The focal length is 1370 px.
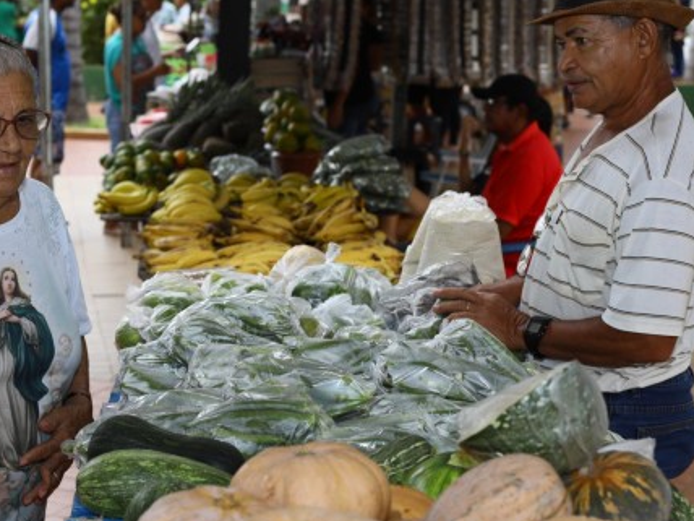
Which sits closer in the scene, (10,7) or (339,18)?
(339,18)

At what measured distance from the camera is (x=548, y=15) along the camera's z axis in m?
3.59

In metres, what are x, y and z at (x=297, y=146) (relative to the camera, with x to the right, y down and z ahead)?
(-0.34, -0.78, 9.41)

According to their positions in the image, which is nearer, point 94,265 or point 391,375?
point 391,375

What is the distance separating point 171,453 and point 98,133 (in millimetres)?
18555

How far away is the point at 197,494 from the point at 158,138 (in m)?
8.75

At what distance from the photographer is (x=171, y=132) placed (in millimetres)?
10367

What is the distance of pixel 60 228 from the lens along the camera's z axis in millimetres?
3414

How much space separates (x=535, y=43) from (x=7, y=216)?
7.89m

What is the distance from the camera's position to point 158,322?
14.7ft

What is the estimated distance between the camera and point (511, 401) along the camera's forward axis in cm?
258

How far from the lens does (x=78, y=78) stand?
22.3 metres

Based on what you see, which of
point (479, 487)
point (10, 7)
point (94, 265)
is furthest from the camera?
point (10, 7)

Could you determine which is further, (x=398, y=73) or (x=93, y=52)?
(x=93, y=52)

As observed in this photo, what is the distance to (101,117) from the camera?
24765mm

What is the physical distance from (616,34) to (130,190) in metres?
5.49

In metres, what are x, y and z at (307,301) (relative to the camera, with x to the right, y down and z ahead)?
(-0.13, 0.14, 4.61)

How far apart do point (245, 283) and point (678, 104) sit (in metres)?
1.79

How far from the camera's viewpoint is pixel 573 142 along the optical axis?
68.1 ft

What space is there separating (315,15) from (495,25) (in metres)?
3.78

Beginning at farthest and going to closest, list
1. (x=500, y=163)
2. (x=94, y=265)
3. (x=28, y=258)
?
(x=94, y=265) → (x=500, y=163) → (x=28, y=258)

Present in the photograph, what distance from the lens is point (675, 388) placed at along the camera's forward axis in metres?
3.52

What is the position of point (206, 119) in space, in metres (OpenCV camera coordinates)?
(-1.07, -1.08, 10.44)
